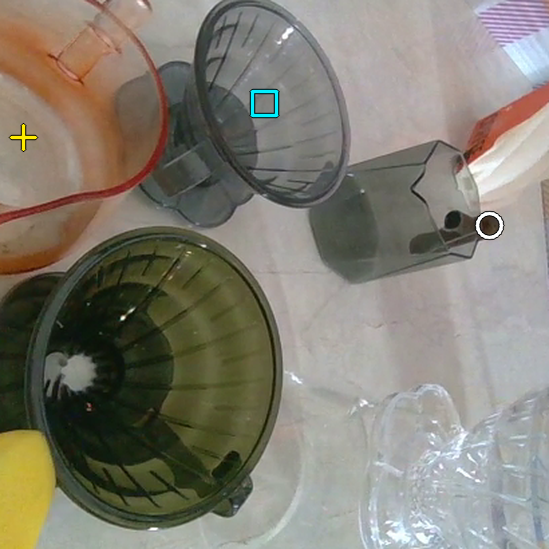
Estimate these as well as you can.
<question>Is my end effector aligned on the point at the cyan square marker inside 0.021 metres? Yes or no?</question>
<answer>no</answer>
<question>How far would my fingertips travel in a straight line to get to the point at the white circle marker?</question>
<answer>0.352 metres</answer>
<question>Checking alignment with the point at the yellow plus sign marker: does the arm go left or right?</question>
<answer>left</answer>
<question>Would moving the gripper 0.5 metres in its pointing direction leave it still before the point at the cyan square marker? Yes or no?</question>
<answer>no</answer>
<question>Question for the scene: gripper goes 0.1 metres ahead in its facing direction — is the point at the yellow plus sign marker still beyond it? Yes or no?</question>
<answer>yes</answer>
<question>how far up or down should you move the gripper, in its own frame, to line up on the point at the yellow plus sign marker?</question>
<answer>0.017 metres up</answer>
